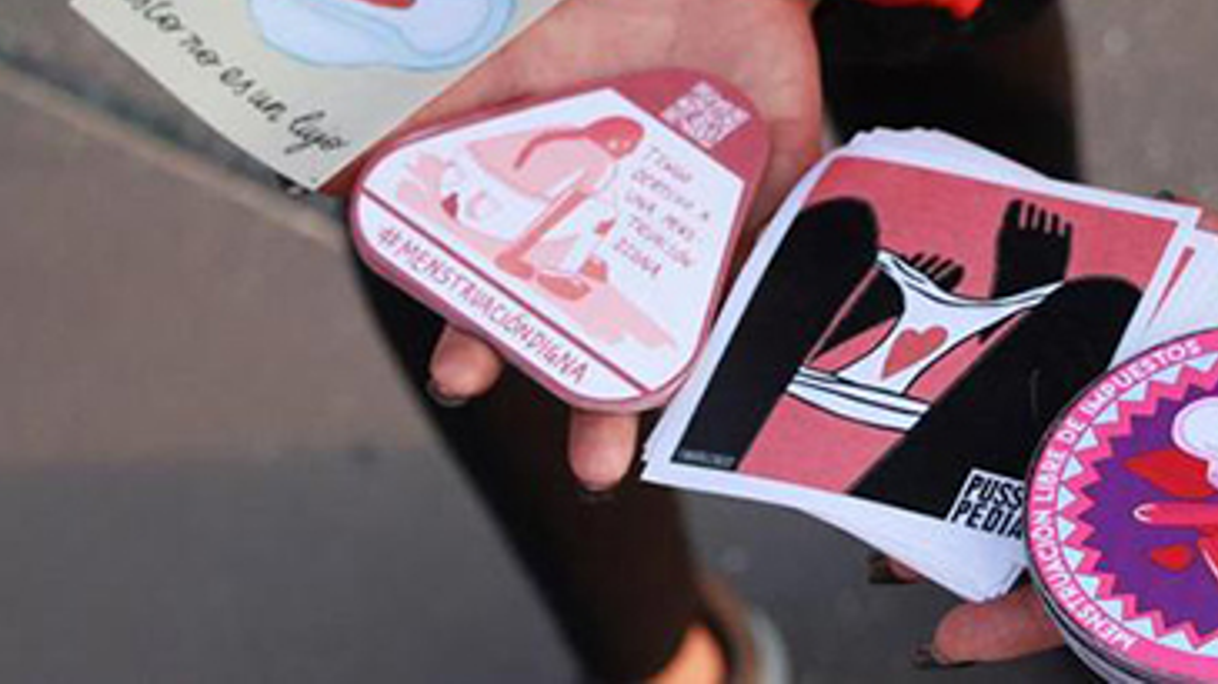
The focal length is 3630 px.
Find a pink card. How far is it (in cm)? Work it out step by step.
Location: (575, 228)
Endpoints: (358, 248), (745, 208)
Span in the image = √((745 - 358)² + (248 - 208)²) = 389 px
True span ≈ 7.8 cm
Distance from the camera = focal length · true span / span in the image = 3630 · 7.8 / 389 = 72.8 cm
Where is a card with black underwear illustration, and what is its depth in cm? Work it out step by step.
Location: (929, 342)
Endpoints: (669, 482), (1189, 208)
Span in the image = √((1189 - 669)² + (482 - 208)²) = 588 px
True span ≈ 11.5 cm
Distance from the camera = focal length · true span / span in the image = 3630 · 11.5 / 588 = 71.0 cm
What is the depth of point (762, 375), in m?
0.712
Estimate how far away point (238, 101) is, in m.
0.765
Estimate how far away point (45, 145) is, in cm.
108.9
